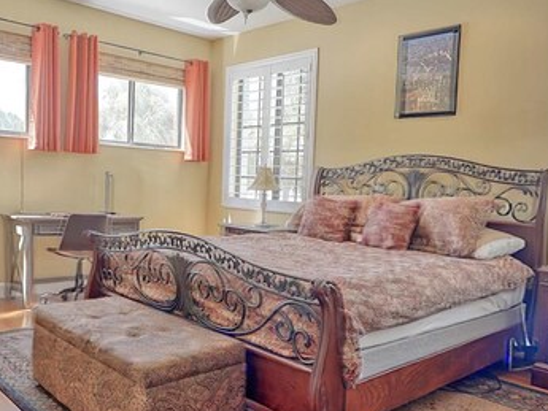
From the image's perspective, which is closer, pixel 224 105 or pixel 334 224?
pixel 334 224

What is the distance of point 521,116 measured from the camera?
4.06 m

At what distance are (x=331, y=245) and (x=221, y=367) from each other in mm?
1897

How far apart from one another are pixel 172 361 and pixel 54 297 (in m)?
3.30

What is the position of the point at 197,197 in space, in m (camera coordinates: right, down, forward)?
(-0.94, -0.09, 6.65)

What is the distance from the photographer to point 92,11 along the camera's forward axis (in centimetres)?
554

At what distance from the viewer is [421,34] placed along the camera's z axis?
15.3 ft

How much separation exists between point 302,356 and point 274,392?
0.86 ft

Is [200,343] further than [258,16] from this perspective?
No

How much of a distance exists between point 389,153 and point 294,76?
147 centimetres

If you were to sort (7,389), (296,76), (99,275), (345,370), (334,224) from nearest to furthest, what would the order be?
1. (345,370)
2. (7,389)
3. (99,275)
4. (334,224)
5. (296,76)

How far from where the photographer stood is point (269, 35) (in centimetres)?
598

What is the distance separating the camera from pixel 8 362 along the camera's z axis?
333 cm

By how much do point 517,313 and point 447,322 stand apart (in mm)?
987

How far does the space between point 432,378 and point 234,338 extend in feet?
3.66

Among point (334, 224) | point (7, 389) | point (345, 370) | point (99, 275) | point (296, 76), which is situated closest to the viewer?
point (345, 370)

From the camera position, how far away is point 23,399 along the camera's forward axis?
2798mm

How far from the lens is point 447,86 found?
448 centimetres

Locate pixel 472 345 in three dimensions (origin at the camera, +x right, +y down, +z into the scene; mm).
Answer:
(1163, 822, 3144)

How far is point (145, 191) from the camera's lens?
610cm

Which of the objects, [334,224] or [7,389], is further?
[334,224]

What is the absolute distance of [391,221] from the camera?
392cm

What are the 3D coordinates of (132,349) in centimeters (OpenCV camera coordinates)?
(-60, 62, 226)
